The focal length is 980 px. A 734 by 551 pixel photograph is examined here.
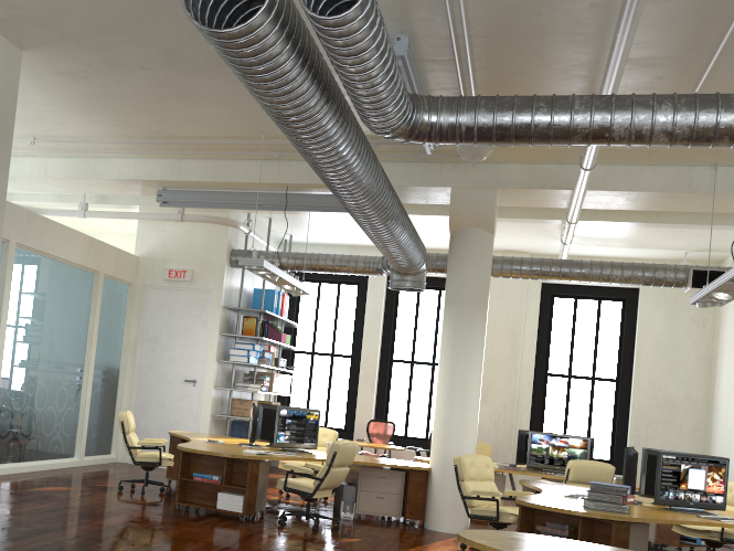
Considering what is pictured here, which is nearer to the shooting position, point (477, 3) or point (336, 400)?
point (477, 3)

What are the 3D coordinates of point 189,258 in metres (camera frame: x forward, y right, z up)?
(16.22, -2.91, 0.29)

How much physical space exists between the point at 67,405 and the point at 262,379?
12.7ft

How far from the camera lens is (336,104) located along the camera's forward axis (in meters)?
7.18

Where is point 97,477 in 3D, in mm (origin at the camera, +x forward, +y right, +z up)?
(13148, -3670, -2816)

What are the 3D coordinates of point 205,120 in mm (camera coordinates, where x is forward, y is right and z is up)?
(11132, -1801, 1765)

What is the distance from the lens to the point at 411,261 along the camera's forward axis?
44.6 feet

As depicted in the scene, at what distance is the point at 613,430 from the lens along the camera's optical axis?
18900 millimetres

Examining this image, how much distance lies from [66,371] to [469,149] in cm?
661

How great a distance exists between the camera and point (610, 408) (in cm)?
2649

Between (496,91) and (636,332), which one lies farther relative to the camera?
(636,332)

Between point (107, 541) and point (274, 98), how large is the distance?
4.23 meters

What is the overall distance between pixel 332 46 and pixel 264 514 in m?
7.15

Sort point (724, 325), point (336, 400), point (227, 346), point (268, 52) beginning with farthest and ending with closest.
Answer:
1. point (336, 400)
2. point (724, 325)
3. point (227, 346)
4. point (268, 52)

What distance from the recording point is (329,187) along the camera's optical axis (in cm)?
917

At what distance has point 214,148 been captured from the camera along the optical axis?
40.7 feet

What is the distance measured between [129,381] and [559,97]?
10584 millimetres

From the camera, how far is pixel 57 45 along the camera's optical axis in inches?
346

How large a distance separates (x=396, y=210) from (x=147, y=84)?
9.74 feet

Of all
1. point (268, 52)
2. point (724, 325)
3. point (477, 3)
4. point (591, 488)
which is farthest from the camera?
point (724, 325)

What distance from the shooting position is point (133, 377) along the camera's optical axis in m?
16.1

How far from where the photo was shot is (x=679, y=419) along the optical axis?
60.6 ft

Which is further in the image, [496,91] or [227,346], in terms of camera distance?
[227,346]
